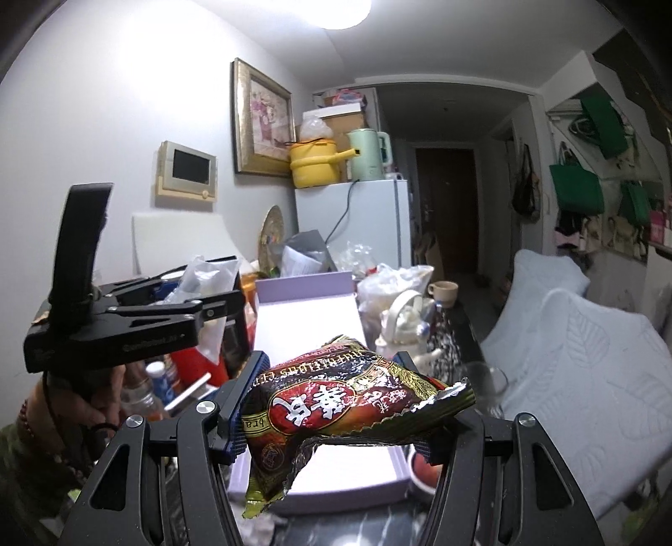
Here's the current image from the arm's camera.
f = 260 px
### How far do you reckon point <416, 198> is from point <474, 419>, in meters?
About 3.846 m

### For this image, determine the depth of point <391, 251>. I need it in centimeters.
About 109.9 cm

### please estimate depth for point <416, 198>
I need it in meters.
About 3.471 m

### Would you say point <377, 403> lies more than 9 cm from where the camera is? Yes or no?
No

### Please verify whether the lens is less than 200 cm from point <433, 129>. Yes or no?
No

